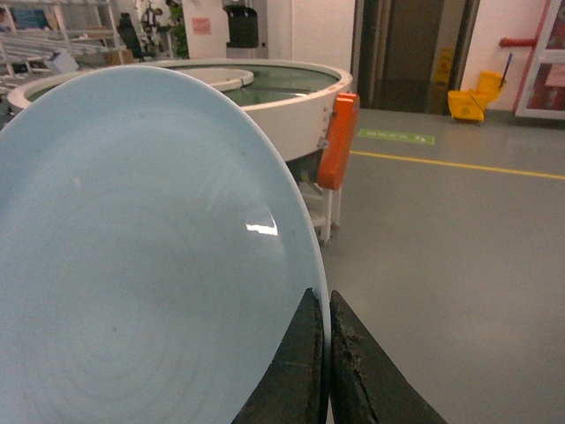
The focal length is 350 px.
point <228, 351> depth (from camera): 0.114 m
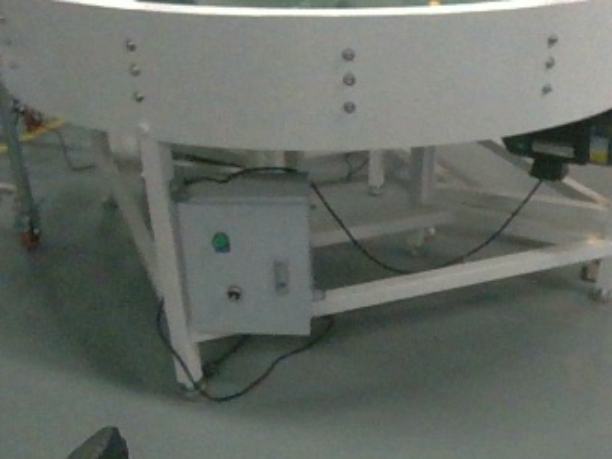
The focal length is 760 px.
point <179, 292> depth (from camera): 1.605 m
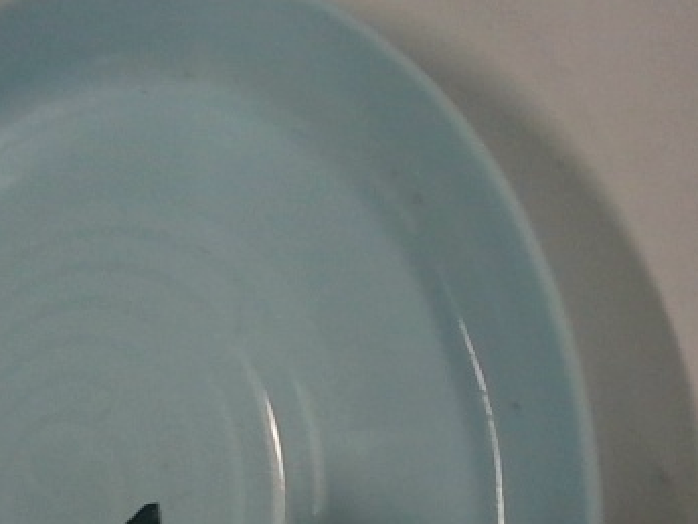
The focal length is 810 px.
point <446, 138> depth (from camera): 0.118 m
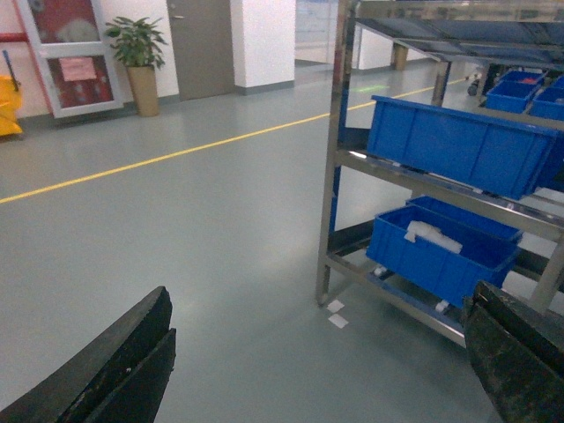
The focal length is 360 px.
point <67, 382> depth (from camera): 0.068 m
